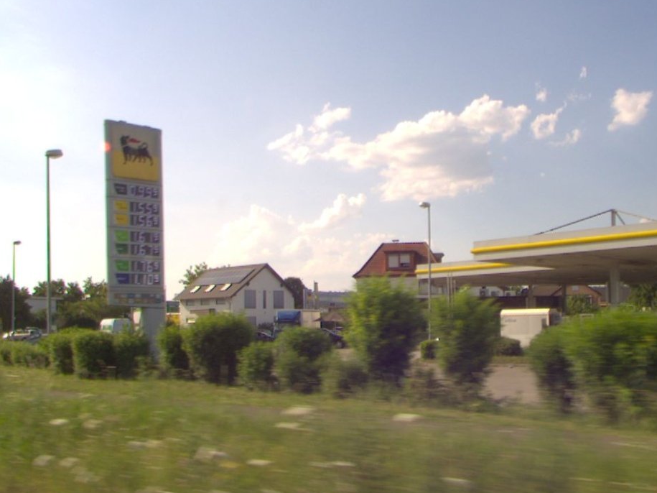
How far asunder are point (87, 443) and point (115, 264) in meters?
13.8

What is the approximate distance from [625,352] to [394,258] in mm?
62263

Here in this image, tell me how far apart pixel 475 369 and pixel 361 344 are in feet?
7.25

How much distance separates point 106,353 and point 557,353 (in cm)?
1240

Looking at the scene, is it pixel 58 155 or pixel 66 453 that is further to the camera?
pixel 58 155

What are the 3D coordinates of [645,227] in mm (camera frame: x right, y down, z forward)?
(13767, -813, 29853)

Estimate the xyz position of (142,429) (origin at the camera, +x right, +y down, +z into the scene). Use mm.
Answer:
(-1929, 1840, 7370)

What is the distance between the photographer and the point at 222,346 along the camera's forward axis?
16335 millimetres

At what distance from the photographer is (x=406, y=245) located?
245 ft

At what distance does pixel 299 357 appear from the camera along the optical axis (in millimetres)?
14432

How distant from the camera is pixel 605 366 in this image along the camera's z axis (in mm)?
9449

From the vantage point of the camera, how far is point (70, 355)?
2007cm

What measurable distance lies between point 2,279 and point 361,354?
68.4m

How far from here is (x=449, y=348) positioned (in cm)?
1198

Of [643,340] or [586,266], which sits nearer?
[643,340]

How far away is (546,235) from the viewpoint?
3316 cm

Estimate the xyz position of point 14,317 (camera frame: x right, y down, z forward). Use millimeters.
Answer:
(-30894, 6880, 71764)

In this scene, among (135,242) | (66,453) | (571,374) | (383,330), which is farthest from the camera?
(135,242)

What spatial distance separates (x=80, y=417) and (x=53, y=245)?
21.0m

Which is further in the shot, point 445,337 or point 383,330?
point 383,330

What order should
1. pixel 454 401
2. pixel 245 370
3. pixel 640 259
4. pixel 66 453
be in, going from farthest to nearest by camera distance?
pixel 640 259, pixel 245 370, pixel 454 401, pixel 66 453

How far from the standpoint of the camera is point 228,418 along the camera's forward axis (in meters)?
7.81

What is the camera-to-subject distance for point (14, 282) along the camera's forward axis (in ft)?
239
